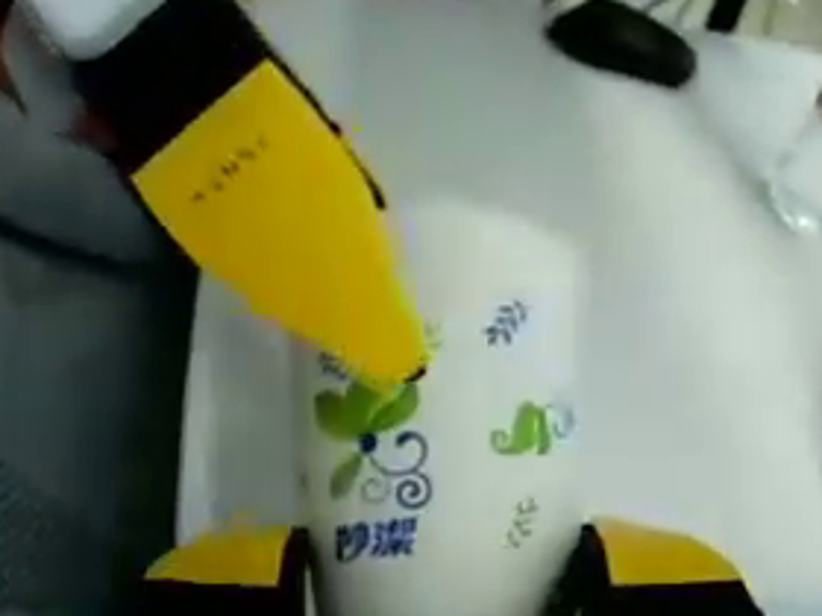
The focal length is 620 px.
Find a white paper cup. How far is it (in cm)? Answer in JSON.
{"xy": [438, 400], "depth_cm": 10.4}
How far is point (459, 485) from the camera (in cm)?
9.7
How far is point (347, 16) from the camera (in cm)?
38.2
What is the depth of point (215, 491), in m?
0.183
